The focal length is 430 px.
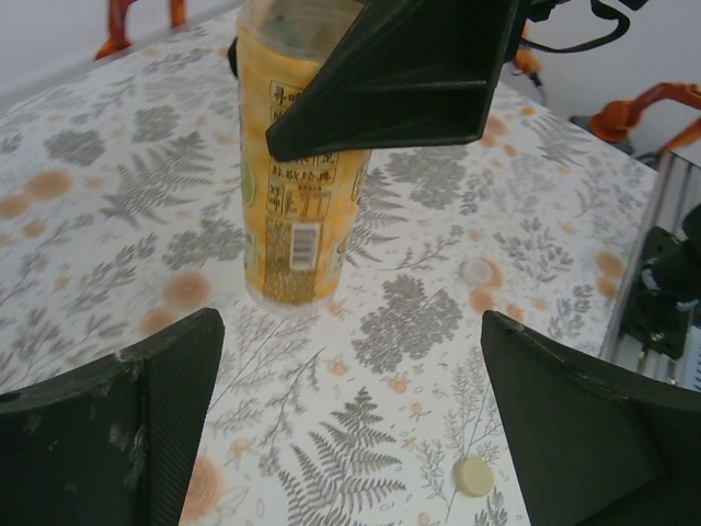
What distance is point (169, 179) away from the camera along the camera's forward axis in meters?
0.481

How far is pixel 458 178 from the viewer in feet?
1.889

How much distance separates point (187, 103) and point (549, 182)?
1.660 ft

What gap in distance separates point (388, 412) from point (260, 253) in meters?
0.230

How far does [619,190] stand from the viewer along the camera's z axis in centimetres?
63.1

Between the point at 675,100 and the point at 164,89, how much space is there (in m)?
0.762

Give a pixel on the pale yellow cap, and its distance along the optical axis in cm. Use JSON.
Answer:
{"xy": [474, 475], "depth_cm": 36.7}

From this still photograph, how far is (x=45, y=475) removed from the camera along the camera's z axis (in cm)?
6.5

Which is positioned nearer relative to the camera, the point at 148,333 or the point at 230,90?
the point at 148,333

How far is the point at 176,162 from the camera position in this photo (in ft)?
1.628

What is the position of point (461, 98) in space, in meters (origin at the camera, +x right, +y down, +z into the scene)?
(0.043, -0.062, 0.160)

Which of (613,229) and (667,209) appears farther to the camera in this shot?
(667,209)

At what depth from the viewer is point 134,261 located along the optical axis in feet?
1.375

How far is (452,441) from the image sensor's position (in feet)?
1.264

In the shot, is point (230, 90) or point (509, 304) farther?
point (230, 90)

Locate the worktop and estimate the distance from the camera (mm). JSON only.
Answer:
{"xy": [100, 197], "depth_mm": 451}

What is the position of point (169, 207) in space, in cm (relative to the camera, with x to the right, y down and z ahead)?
(-19.1, -6.1, 46.1)

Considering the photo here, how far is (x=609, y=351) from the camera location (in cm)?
47.2
